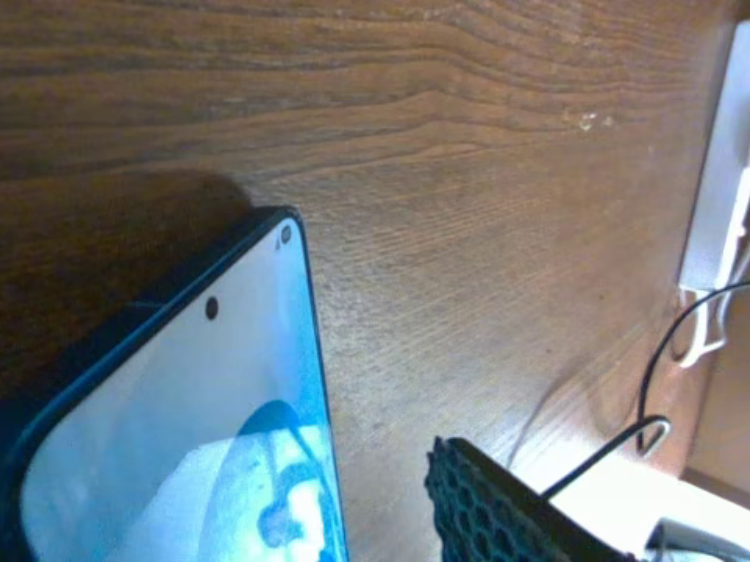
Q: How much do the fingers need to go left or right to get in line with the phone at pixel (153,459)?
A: That's 22 mm to the left.
